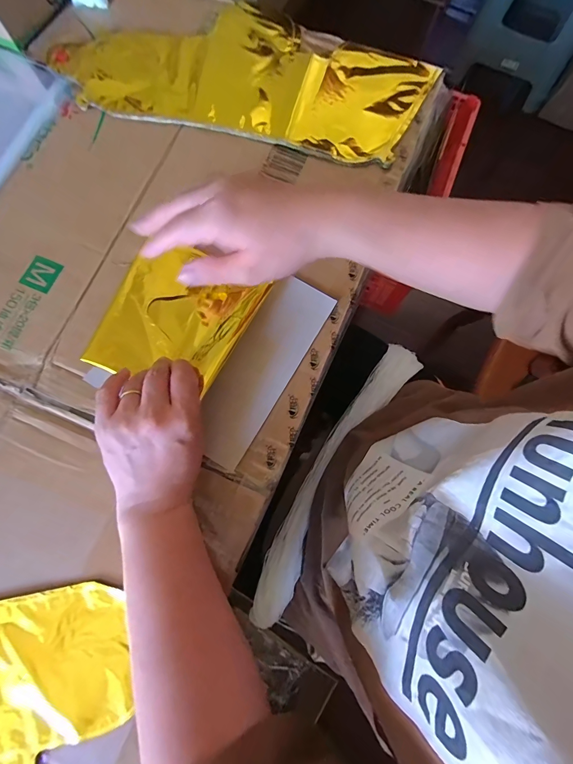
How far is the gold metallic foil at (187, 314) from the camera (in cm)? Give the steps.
Opposite edges: (200, 250), (132, 373)
Real span ≈ 13.2 cm
Apparent span = √((200 − 132)² + (373 − 250)²) = 141 px
Focal length ≈ 340 px
Depth = focal length × real span ÷ apparent span = 340 × 13.2 ÷ 141 = 31.8 cm
